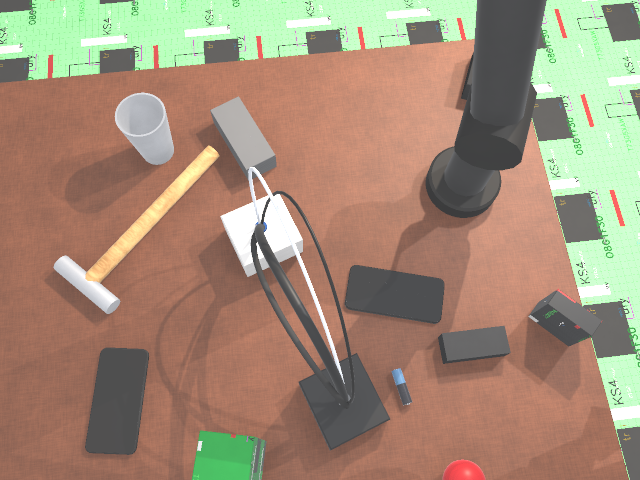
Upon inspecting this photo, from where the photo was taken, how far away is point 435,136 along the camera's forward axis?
1020mm

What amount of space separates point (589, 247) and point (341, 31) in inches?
40.74

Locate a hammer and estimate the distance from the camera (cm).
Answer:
[131,237], 92.6 cm

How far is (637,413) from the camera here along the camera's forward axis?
5.318 ft

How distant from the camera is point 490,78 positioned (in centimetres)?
67.6

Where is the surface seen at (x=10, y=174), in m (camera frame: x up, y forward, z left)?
(0.106, 0.985, 0.499)

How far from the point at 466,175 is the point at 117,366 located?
573mm

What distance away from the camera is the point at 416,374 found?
88.8 cm

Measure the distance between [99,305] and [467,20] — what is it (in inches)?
64.28

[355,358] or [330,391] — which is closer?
[330,391]

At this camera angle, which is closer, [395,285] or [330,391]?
[330,391]

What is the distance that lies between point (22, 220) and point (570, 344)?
856 millimetres

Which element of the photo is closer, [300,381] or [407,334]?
[300,381]

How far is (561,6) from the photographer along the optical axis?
2.066 metres

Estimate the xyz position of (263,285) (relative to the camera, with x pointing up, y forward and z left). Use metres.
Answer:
(-0.058, 0.784, 0.072)

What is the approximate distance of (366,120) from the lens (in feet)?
3.373

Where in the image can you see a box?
(565,318)

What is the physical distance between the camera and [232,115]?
98.1cm

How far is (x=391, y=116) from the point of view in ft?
3.384
